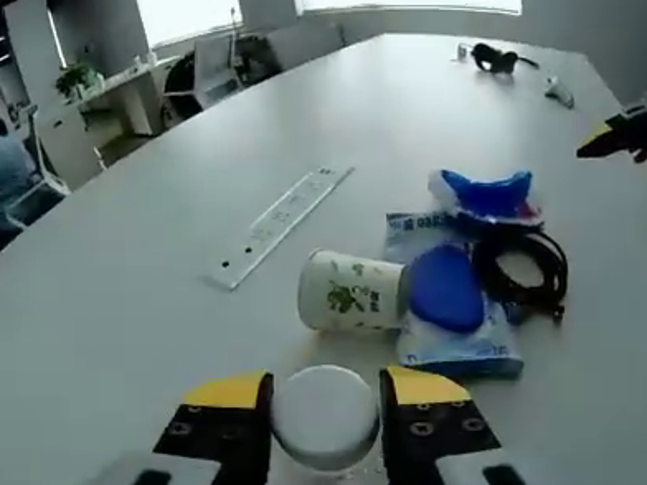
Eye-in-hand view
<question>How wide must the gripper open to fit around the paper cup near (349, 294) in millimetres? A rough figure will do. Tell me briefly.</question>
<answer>Somewhere near 62 millimeters.</answer>
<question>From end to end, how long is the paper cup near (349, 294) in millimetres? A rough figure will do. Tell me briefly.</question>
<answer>close to 87 millimeters</answer>
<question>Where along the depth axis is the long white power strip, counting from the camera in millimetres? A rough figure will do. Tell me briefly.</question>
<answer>Close to 411 millimeters.</answer>
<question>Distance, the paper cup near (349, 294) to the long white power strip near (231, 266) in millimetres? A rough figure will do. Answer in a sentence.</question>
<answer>They're about 188 millimeters apart.</answer>
